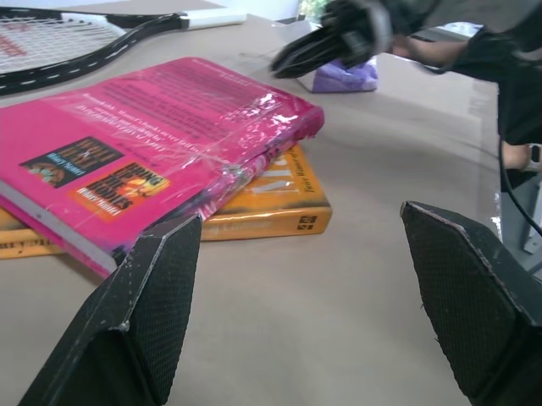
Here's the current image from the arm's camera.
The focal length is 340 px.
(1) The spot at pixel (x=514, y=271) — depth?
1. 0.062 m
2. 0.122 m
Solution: 1.
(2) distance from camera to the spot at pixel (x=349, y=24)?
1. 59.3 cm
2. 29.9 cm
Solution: 2.
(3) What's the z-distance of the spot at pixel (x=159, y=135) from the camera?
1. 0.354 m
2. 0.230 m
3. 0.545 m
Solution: 2.
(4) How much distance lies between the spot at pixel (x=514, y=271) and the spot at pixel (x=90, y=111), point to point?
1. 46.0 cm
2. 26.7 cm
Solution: 2.
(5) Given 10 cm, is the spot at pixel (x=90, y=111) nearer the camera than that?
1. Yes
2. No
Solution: 2.
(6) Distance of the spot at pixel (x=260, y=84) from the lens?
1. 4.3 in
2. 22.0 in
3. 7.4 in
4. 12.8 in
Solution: 4.
